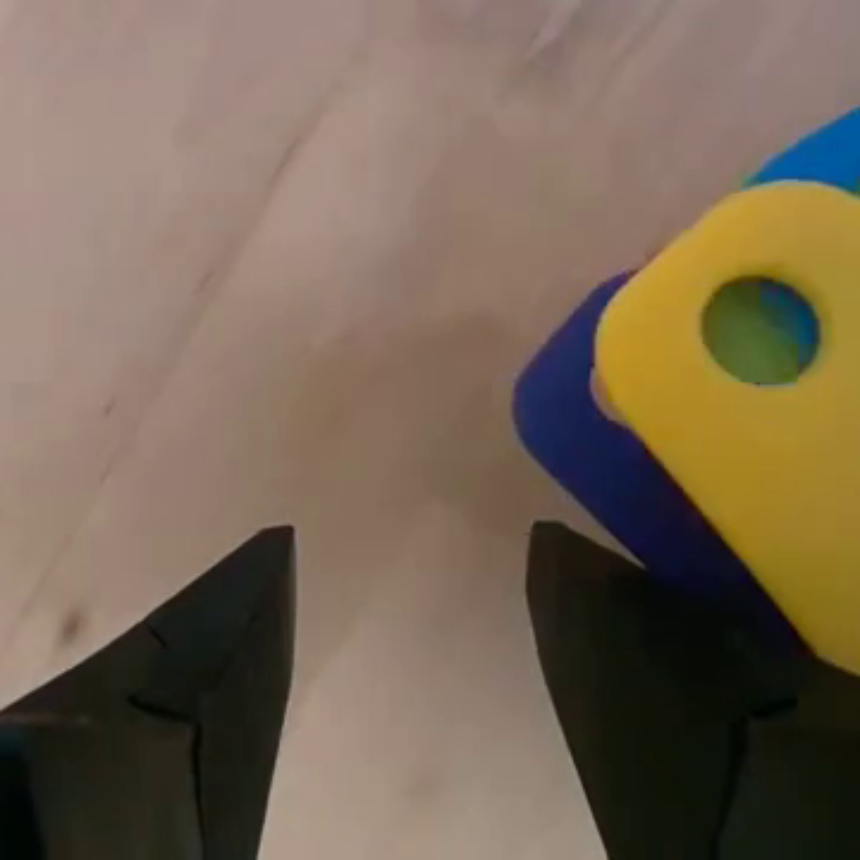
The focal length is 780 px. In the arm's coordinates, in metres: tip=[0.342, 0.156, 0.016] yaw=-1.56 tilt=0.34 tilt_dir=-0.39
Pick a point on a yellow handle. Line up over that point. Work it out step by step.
Yellow handle: pixel (844, 478)
Where the gripper would land: (393, 550)
Offset right in the image: about 0.026 m
Offset up in the image: about 0.018 m
Image right, in the arm's axes = (cos(yaw), sin(yaw)) = (cos(-1.56), sin(-1.56)) = (0.011, -1.000)
Image up, in the arm's axes = (-sin(yaw), cos(yaw)) = (1.000, 0.011)
Move = offset right * image right + offset up * image up = 0.026 * (0.011, -1.000) + 0.018 * (1.000, 0.011) = (0.018, -0.026) m
Target = tip + move = (0.342, 0.156) + (0.018, -0.026) = (0.360, 0.130) m
Distance to move = sqrt(0.018^2 + (-0.026)^2) = 0.032 m
Lined up to begin with (within 0.02 m)? 0.032 >= 0.02, so no
